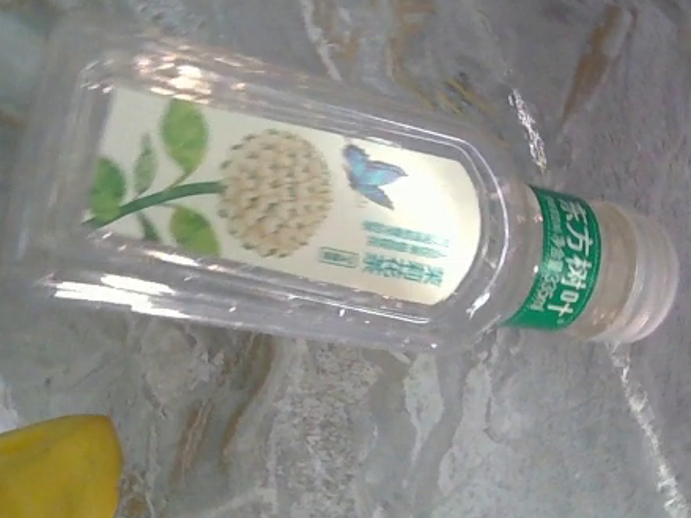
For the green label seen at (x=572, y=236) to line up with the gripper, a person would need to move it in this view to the left.
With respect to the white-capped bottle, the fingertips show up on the right side of the frame.
